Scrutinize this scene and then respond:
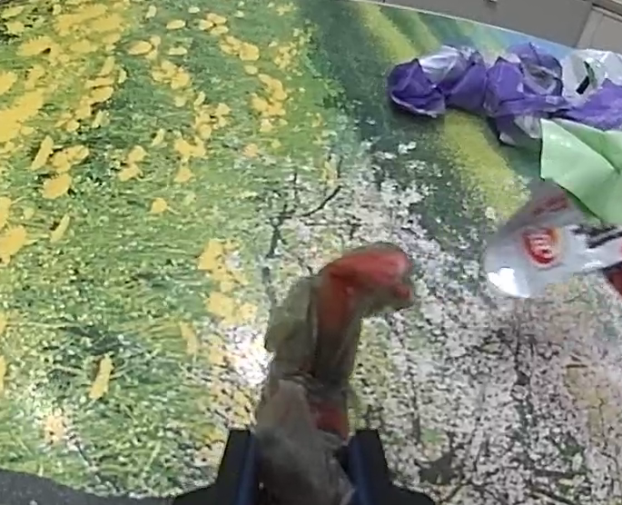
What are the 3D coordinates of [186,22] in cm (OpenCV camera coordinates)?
(-8.0, -15.2, 33.8)

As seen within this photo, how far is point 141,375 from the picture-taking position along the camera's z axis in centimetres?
15.0

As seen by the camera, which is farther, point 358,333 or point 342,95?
point 342,95

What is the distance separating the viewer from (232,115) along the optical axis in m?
0.258

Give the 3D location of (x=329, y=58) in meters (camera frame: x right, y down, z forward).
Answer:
(0.011, -0.118, 0.325)

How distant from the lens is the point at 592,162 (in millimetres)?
243

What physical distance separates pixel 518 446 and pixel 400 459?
0.039 m

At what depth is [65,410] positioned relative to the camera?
137mm

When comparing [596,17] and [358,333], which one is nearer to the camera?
[358,333]

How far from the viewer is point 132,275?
0.176 m

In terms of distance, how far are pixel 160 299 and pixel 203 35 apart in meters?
0.215

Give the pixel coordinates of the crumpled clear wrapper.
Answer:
(312, 404)

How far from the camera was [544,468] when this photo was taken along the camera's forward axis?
0.149 metres

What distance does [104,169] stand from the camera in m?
0.215

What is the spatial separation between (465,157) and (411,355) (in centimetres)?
13.4

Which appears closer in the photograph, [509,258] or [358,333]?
[358,333]

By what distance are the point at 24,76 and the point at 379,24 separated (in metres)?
0.251

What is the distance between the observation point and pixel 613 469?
0.151 metres
